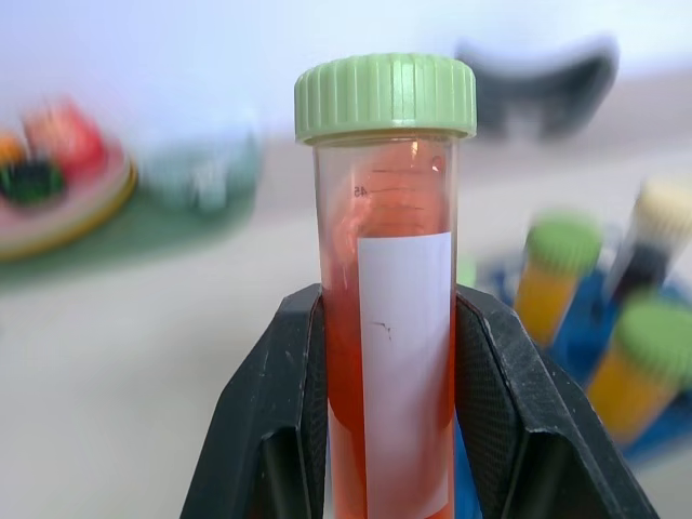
What's the overall length of the pale green cap at column 373, row 92? Roughly is fine.
about 3 cm

Farther one, the yellow test tube at column 563, row 240 or the pale green cap at column 373, row 92?
the yellow test tube

